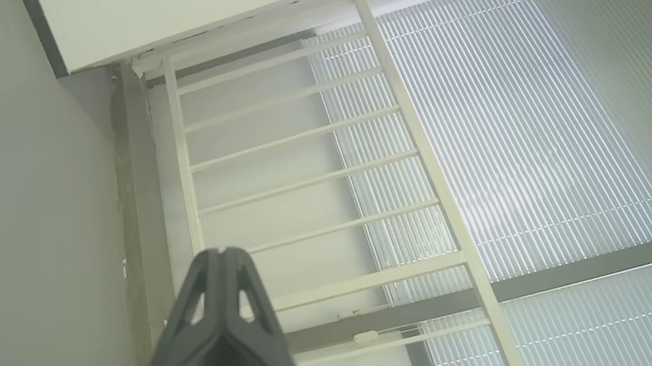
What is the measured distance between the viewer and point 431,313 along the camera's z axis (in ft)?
4.239

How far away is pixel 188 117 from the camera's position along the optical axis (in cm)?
160.3

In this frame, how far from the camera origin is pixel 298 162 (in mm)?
1502

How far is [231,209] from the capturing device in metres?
1.462

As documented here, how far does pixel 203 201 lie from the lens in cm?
148.0

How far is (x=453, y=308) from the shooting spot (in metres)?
1.310

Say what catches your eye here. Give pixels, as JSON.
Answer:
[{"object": "window", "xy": [621, 131]}]

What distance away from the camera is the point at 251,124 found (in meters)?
1.570

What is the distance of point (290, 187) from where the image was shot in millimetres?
1461
